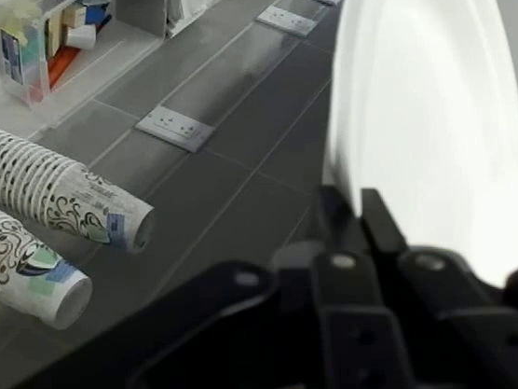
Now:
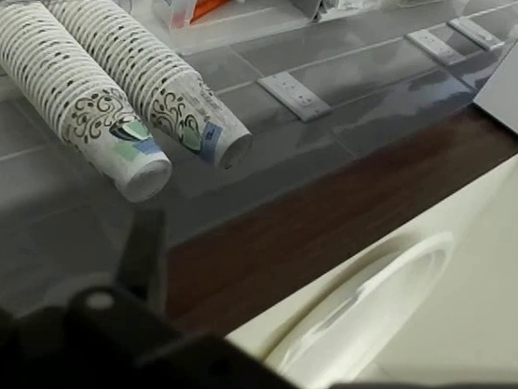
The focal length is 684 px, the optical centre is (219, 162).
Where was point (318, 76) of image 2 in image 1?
[190, 98]
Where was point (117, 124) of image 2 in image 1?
[22, 261]
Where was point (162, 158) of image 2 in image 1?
[80, 278]
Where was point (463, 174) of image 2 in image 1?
hidden
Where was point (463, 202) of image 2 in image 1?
hidden
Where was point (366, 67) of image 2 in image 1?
[231, 68]
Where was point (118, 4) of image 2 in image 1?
out of view
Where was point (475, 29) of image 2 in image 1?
out of view
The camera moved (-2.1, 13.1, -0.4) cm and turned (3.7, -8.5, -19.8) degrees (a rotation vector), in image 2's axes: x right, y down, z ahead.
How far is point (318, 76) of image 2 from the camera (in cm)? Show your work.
Same point in image 1: (190, 98)
Lens distortion: small
With the camera's turn undone = (190, 98) rotated by (-3.7, 8.5, 19.8) degrees = (306, 153)
Shift in y = 153 - 76 = 77 px
Pixels from centre = 153 - 162 = -9 px
Depth = (focal length × move down - pixels from centre × move ahead) / shift = (684 × 13.1 - (-9) × (-0.4)) / 77 = (8960.4 - 3.6) / 77 = 8956.8 / 77 = 116.3 cm
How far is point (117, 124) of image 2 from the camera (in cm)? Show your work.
Same point in image 1: (22, 261)
Lens distortion: small
With the camera's turn undone = (22, 261) rotated by (-3.7, 8.5, 19.8) degrees = (97, 248)
Shift in y = 248 - 124 = 124 px
Pixels from centre = 248 - 162 = 86 px
Depth = (focal length × move down - pixels from centre × move ahead) / shift = (684 × 13.1 - 86 × (-0.4)) / 124 = (8960.4 - (-34.4)) / 124 = 8994.8 / 124 = 72.5 cm
